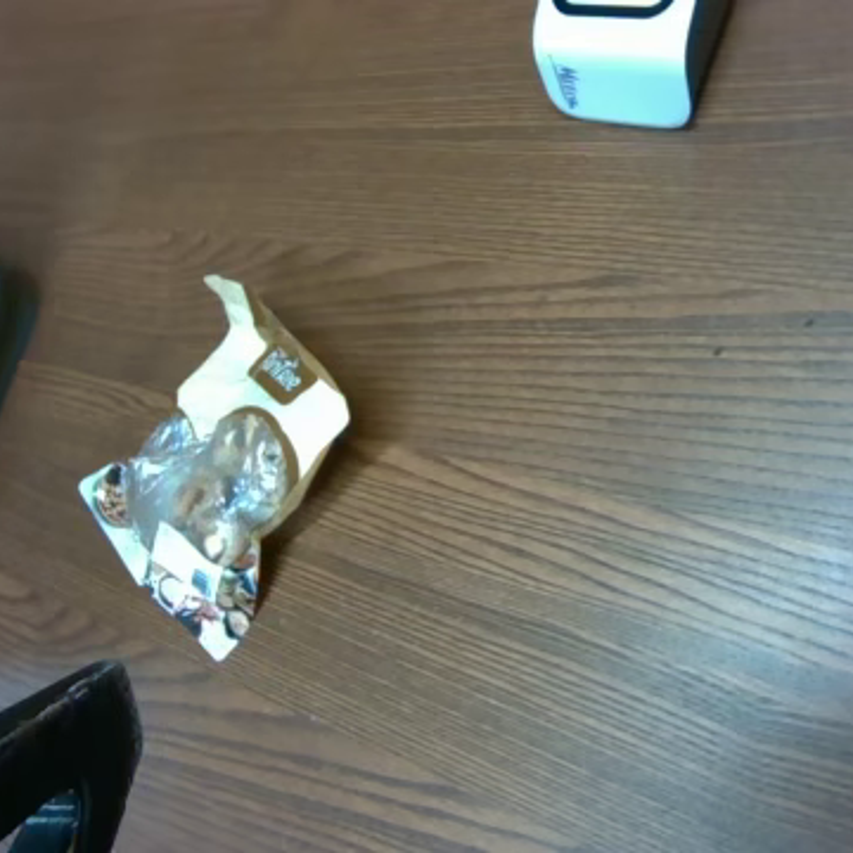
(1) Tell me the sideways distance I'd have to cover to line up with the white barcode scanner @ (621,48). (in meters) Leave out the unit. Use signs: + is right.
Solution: +0.059
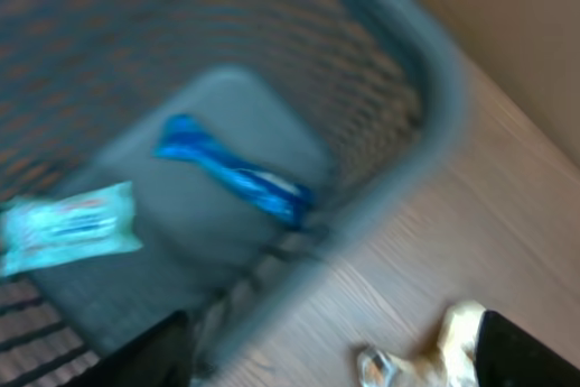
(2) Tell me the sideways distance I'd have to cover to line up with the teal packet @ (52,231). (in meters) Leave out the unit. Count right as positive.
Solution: -0.306
